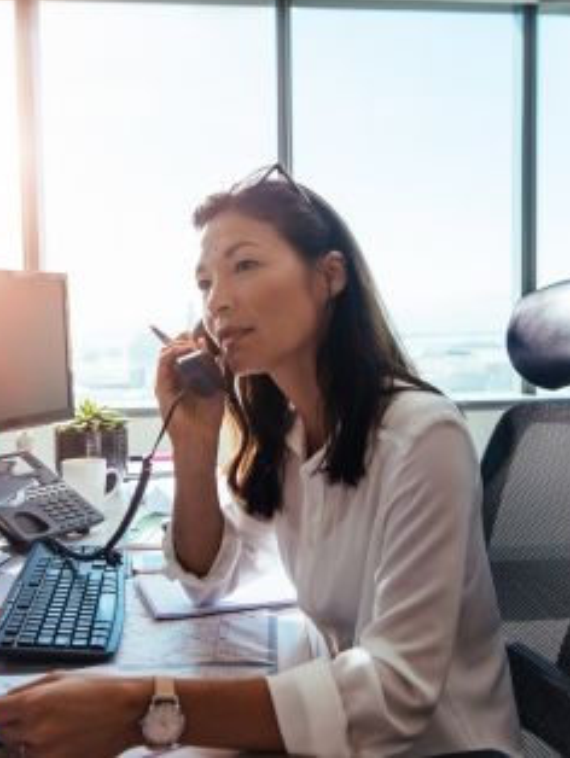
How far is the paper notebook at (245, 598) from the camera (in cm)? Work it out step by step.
Opposite edges: (138, 596), (295, 596)
Actual size ≈ 22.2 cm
Apparent size = 295 − 138 = 157 px
Focal length ≈ 860 px
Depth = focal length × actual size / apparent size = 860 × 22.2 / 157 = 121.6 cm
